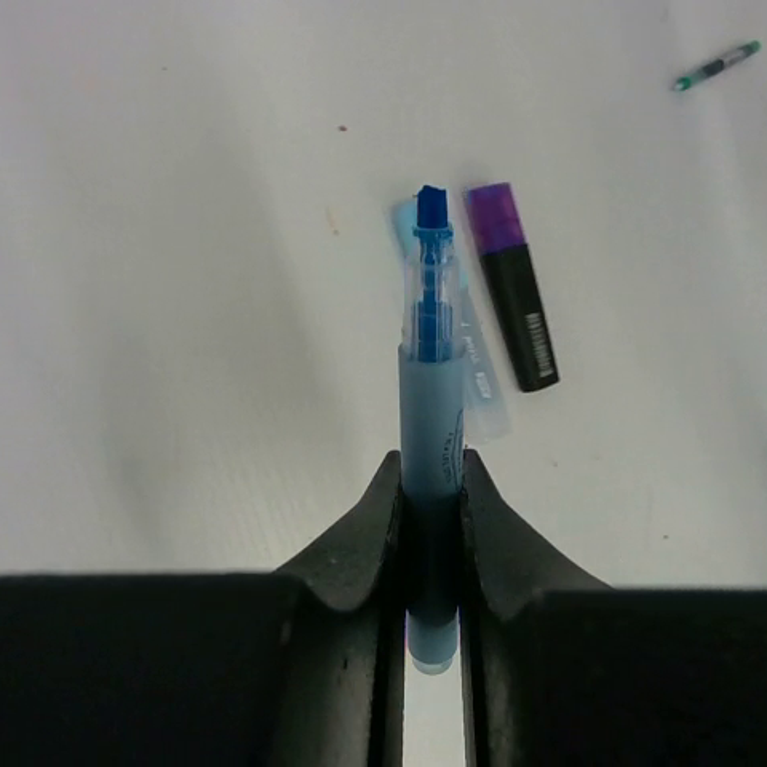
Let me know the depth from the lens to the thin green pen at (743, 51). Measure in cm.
~46.6 cm.

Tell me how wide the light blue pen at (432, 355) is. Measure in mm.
~11 mm.

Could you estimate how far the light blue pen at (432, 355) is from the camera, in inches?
~4.1 in.

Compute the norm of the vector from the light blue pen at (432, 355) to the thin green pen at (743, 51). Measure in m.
~0.494 m.

